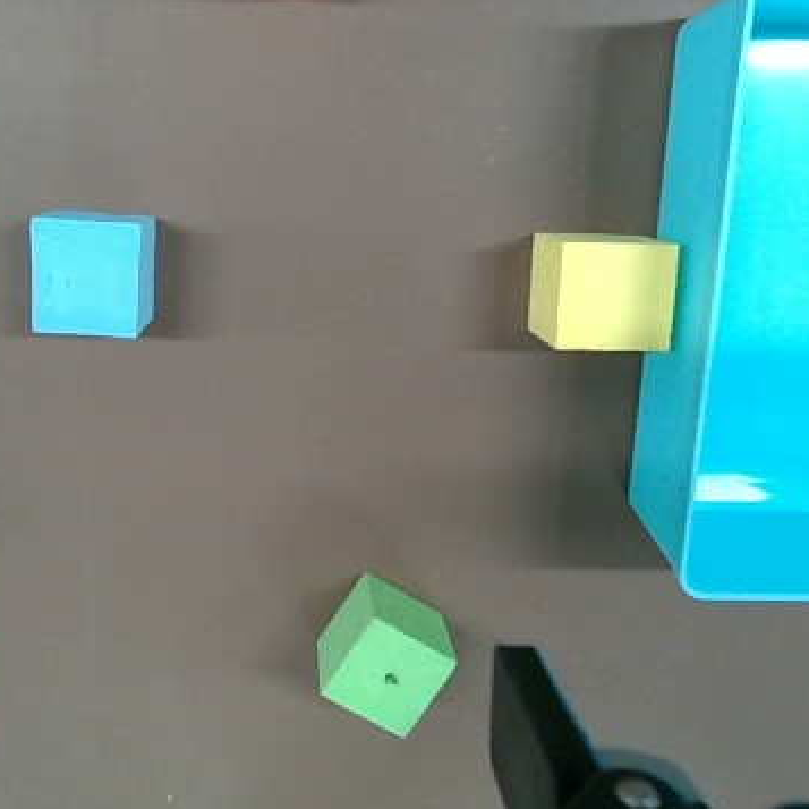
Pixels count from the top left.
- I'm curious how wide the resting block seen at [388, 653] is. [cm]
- Roughly 7.9cm.
